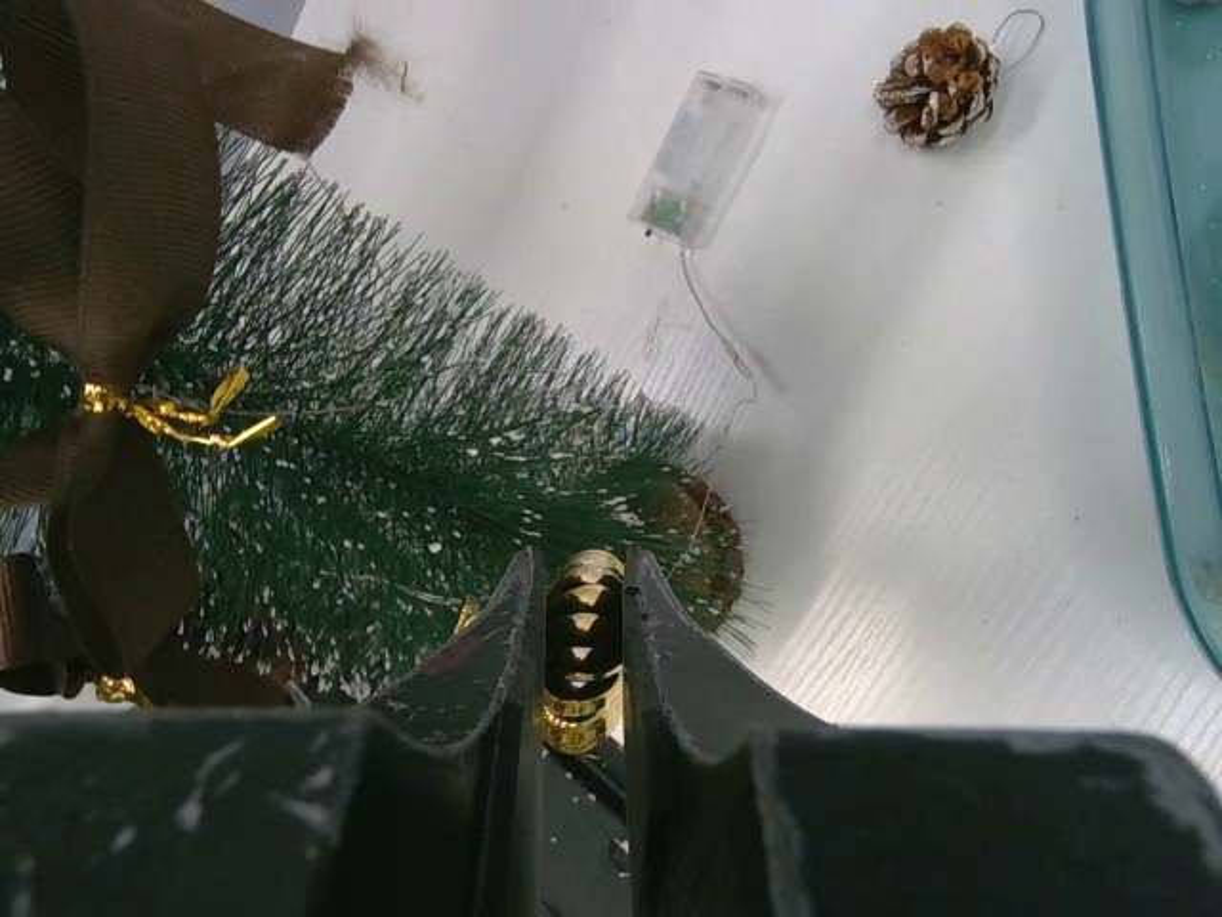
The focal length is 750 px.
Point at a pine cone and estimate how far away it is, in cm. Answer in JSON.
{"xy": [940, 86], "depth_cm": 28.5}
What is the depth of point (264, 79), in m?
0.11
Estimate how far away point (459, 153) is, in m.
0.45
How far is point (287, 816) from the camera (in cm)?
3.1
